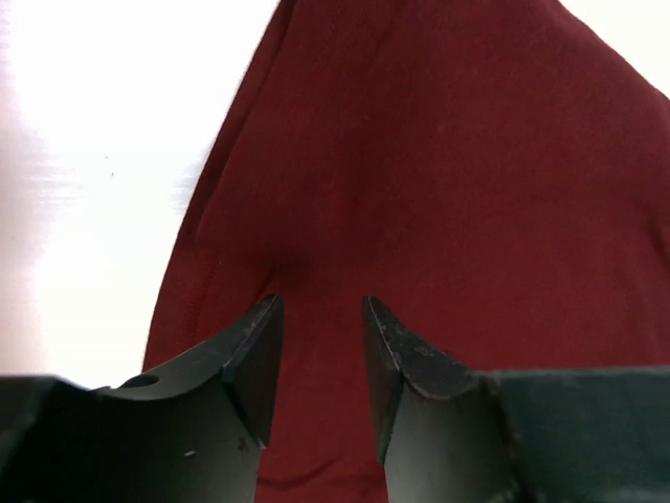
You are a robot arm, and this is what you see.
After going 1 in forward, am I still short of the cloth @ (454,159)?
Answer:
yes
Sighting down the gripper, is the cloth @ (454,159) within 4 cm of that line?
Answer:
no
